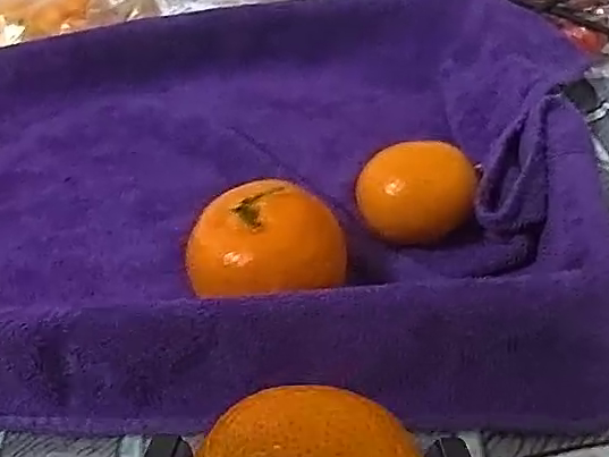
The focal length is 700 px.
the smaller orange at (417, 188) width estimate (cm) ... 3.6
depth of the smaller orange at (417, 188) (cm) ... 19.9
